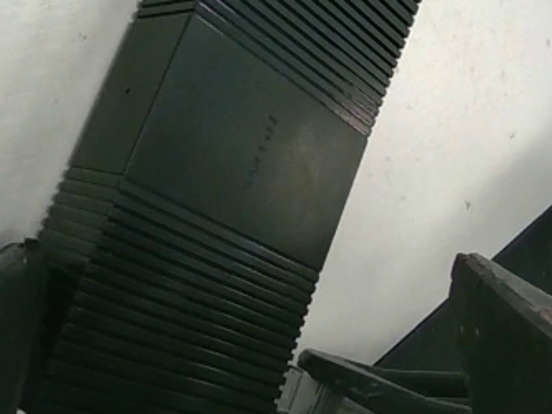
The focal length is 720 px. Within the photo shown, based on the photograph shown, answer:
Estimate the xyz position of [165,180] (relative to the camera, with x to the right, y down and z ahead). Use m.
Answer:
(-0.024, -0.006, 0.154)

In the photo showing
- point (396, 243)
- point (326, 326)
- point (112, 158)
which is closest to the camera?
point (112, 158)

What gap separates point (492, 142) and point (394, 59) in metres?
0.15

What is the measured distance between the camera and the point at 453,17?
28.9 centimetres

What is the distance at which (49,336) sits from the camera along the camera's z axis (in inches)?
5.65

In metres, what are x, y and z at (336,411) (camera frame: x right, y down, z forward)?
(0.017, 0.059, 0.209)

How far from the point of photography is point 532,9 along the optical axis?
1.129ft

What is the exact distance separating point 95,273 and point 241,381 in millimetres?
52

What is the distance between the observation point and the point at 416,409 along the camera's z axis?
18.9 cm

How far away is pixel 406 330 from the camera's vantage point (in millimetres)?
303

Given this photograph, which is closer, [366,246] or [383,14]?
[383,14]

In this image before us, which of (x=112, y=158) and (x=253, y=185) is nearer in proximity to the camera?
(x=112, y=158)

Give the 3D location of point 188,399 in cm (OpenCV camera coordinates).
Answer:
(-2.0, 4.4, 16.7)

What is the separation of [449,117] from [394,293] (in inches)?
3.04

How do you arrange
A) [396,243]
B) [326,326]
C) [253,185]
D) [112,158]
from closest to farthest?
[112,158] < [253,185] < [326,326] < [396,243]

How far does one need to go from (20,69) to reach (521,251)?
299 millimetres

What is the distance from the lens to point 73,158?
0.16m

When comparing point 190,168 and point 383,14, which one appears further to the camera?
point 383,14

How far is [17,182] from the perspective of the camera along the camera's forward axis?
0.517 feet

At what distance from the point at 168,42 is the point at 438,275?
0.20 meters

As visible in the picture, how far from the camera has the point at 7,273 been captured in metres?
0.13

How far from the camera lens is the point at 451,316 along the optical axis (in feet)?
1.08
